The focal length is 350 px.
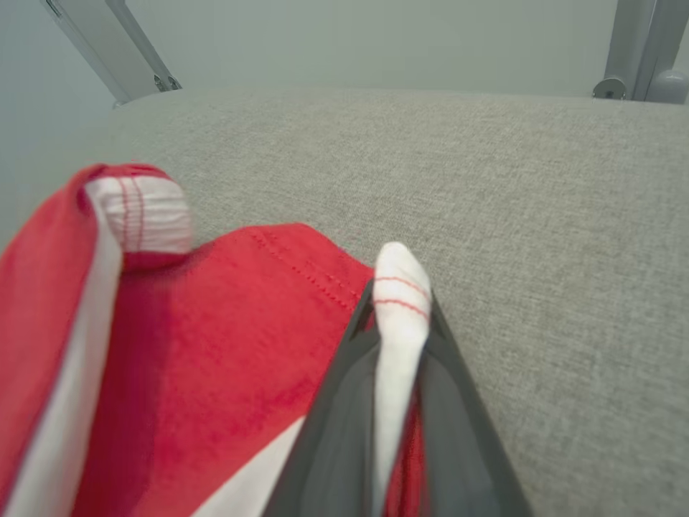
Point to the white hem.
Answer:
[399,300]

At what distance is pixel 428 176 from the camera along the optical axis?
148mm

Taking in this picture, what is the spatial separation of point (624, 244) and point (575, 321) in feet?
0.11

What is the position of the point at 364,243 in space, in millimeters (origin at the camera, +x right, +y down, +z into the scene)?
(7, -6, 133)

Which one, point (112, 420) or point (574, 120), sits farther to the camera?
point (574, 120)

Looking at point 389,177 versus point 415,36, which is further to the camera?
point 415,36

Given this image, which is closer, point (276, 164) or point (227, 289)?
point (227, 289)

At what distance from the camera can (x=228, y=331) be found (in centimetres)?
11.1

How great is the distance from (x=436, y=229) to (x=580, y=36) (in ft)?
1.23

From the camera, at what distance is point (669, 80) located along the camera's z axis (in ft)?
1.09

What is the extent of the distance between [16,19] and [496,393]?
38.71 inches

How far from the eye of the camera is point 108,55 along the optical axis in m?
0.80

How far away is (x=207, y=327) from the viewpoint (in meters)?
0.11

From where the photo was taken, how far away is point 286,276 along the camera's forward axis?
0.12 m

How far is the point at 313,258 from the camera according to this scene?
12.6cm

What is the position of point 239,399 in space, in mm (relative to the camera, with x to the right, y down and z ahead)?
(-27, 37, 95)

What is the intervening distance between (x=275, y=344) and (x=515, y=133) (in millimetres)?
135

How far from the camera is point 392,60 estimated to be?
49.8 cm
